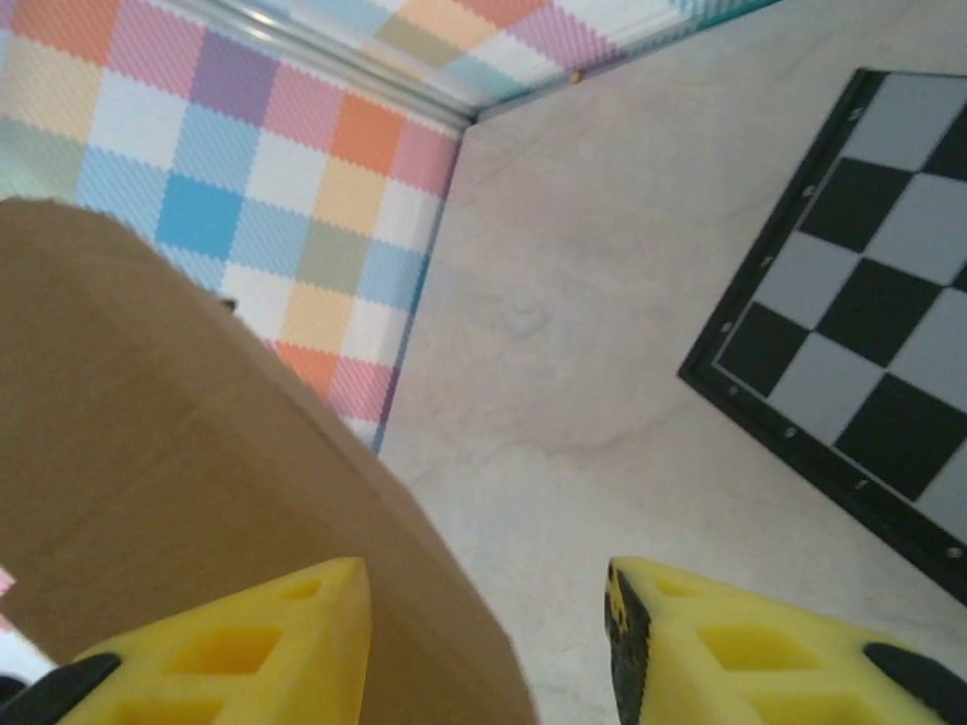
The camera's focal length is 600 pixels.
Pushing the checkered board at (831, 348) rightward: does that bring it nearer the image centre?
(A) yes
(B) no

B

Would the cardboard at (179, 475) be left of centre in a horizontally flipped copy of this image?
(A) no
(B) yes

A

